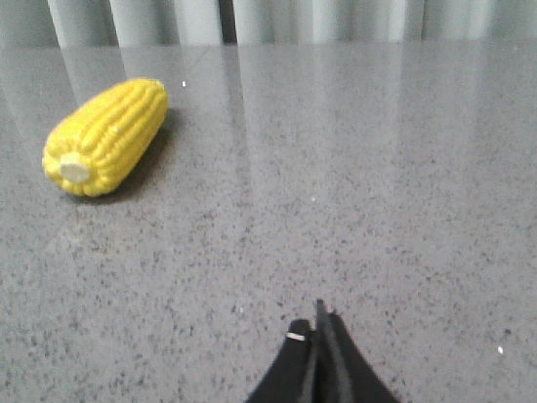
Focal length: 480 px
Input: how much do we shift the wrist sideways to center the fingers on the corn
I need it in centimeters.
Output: left by 13.2
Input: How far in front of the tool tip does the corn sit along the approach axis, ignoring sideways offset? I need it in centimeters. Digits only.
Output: 18.8
